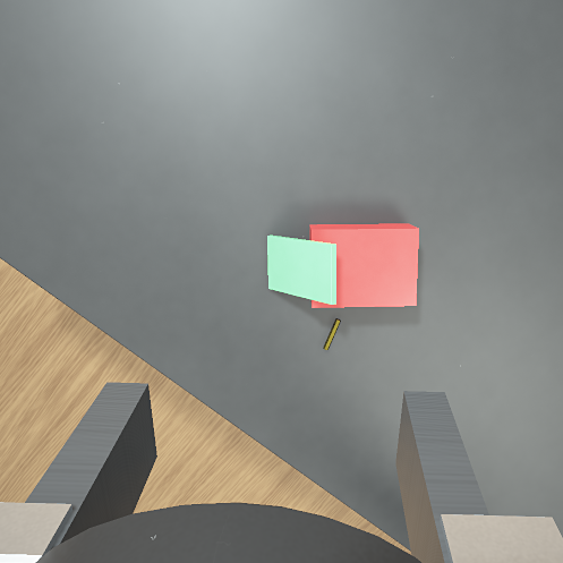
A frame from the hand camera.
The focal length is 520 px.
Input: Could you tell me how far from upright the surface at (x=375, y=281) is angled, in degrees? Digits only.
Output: 90
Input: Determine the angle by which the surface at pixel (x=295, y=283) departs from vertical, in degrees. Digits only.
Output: 41
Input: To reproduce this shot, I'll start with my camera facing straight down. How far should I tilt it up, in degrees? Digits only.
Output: 12
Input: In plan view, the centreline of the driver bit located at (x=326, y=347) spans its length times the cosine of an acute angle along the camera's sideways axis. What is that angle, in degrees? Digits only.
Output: 68
